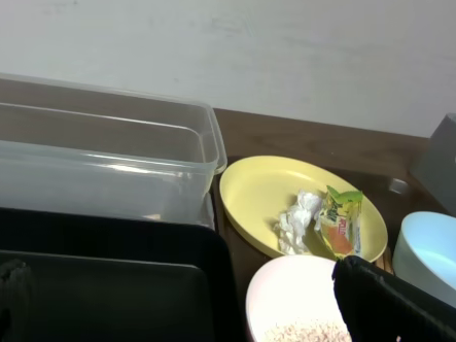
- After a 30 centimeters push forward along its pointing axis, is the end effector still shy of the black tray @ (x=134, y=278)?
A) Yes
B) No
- B)
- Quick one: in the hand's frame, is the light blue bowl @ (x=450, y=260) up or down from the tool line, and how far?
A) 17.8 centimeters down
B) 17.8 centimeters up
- A)
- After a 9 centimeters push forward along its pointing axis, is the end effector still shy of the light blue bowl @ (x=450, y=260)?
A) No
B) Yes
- B)
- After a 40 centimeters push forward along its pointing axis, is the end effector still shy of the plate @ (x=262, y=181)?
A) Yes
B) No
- B)
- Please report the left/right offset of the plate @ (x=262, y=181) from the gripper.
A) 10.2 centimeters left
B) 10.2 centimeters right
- B)
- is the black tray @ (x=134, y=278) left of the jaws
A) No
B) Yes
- B)
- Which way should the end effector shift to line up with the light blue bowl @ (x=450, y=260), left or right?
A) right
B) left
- A)
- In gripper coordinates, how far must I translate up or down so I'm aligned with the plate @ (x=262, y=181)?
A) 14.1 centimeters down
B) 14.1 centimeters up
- A)
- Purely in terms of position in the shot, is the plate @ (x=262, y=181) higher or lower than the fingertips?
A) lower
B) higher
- B)
